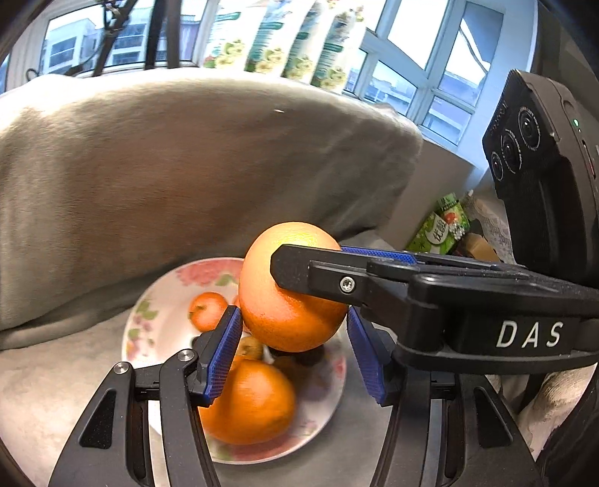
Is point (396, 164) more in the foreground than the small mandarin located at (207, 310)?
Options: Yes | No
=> No
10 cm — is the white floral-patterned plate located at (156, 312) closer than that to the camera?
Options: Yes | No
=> No
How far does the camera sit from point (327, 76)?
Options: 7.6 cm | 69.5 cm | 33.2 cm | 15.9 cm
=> 33.2 cm
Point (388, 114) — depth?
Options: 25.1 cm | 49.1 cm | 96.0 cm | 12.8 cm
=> 25.1 cm
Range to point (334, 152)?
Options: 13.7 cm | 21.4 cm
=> 21.4 cm
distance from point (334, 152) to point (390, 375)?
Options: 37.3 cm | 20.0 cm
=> 20.0 cm
